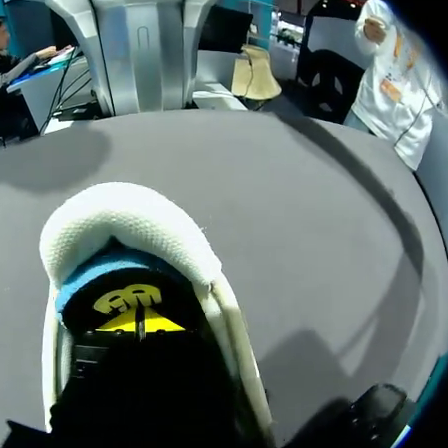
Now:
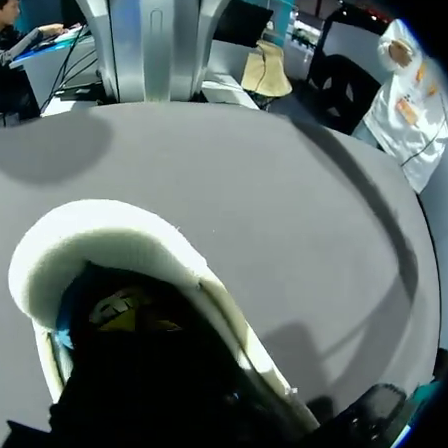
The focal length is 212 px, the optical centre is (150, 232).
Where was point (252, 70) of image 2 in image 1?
[240, 75]
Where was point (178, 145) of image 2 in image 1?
[173, 148]
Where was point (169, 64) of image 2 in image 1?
[159, 77]
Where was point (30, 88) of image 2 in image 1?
[28, 111]
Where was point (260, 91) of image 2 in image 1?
[250, 95]
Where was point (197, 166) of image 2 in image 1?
[192, 165]
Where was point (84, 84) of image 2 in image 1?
[80, 104]
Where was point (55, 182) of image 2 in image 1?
[60, 190]
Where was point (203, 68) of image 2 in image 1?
[192, 78]
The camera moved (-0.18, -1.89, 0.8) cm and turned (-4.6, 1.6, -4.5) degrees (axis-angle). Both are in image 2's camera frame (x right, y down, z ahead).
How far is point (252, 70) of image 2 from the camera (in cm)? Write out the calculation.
In image 1: (240, 75)
Lens distortion: too large to triangulate
Estimated depth ≈ 100.9 cm
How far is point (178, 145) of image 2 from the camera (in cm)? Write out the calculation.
In image 1: (173, 148)
Lens distortion: too large to triangulate
Estimated depth ≈ 21.8 cm
